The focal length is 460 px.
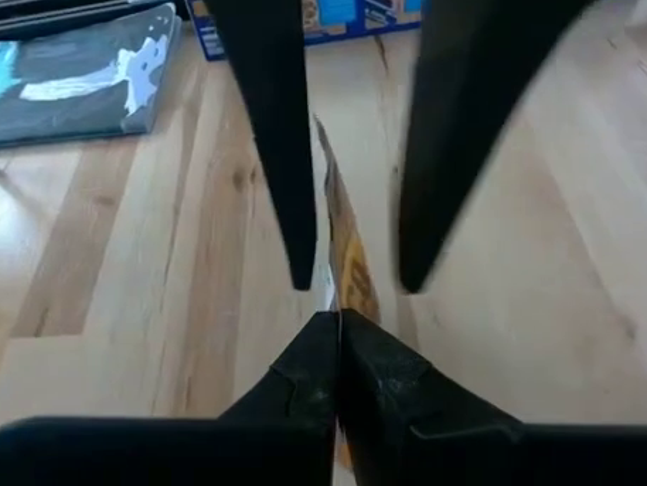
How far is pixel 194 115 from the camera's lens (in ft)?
1.126

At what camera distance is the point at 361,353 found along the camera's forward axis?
0.081m

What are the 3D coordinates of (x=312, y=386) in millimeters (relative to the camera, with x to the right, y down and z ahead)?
(-2, 21, 68)

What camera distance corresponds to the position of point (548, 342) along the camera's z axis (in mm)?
214

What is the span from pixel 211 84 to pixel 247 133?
0.248 feet

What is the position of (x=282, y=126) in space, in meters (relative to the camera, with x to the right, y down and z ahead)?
(-0.008, -0.021, 0.084)

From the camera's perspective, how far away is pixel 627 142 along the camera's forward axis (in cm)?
28.2

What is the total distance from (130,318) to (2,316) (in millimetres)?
82

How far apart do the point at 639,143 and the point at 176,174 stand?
0.284 meters

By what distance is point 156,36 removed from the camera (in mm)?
394

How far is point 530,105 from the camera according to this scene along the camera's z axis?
30.9 cm

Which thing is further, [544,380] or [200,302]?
[200,302]

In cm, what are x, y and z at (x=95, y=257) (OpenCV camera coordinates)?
(-13.9, 0.9, 26.9)

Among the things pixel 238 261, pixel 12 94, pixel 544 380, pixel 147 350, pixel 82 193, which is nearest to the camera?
pixel 544 380

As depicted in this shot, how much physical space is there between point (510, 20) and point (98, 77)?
0.387 m

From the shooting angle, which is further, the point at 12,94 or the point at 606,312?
the point at 12,94

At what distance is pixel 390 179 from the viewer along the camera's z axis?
284mm

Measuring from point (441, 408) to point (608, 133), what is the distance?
0.941 ft

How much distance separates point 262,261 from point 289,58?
0.602ft

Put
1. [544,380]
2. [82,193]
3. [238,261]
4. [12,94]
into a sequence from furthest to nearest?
[12,94]
[82,193]
[238,261]
[544,380]

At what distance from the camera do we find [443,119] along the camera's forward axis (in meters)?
0.087

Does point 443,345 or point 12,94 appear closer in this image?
point 443,345

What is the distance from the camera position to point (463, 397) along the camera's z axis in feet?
0.215
